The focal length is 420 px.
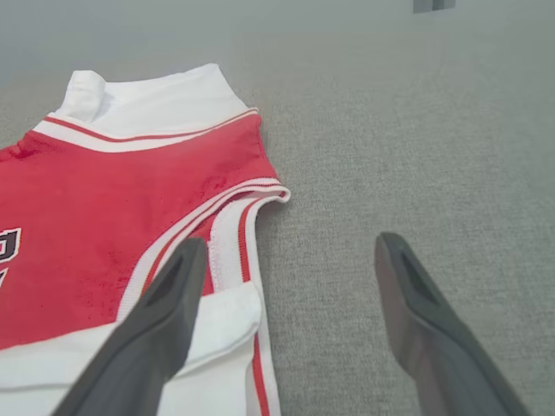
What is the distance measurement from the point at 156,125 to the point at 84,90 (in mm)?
72

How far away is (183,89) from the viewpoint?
0.33m

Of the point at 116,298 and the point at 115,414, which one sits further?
the point at 116,298

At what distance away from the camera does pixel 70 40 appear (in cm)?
68.4

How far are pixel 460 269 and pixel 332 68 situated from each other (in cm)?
19.6

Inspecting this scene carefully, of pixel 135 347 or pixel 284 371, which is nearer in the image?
pixel 135 347

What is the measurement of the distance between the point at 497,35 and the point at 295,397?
0.31 meters

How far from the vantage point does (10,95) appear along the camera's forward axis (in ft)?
1.33

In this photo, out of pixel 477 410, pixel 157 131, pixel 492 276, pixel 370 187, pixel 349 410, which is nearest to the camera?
pixel 477 410

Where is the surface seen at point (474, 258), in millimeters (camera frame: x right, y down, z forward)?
(85, 22, 184)

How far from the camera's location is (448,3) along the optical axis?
65.1cm

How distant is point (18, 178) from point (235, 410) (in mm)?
215

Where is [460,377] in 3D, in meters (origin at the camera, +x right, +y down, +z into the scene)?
(0.029, 0.027, 0.068)

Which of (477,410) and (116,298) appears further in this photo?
(116,298)

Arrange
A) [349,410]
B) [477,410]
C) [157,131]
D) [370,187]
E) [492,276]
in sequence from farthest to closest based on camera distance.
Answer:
[157,131] > [370,187] > [492,276] > [349,410] > [477,410]

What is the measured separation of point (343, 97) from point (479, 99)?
0.282 feet

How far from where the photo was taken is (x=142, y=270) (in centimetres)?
19.5

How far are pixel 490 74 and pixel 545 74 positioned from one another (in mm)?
34

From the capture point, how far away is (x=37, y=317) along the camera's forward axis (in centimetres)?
19.1

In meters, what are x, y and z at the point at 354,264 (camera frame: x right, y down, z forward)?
(0.034, 0.025, 0.190)

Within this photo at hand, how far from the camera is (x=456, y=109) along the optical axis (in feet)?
0.84

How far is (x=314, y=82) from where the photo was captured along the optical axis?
0.31m

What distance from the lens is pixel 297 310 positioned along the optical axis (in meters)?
0.18
